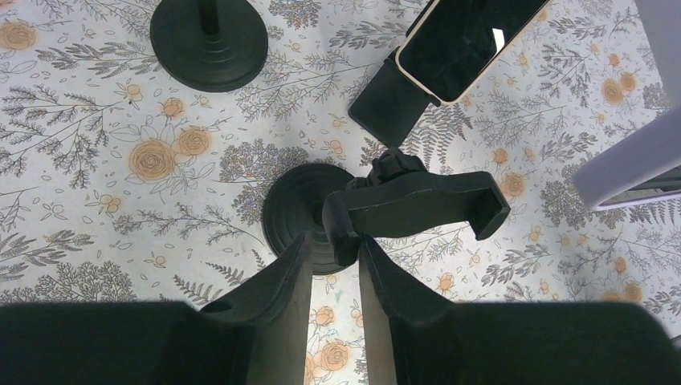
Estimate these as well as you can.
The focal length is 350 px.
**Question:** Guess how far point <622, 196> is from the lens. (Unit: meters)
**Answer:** 0.097 m.

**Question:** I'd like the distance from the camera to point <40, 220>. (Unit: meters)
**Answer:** 0.289 m.

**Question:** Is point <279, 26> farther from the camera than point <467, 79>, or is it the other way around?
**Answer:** Point <279, 26>.

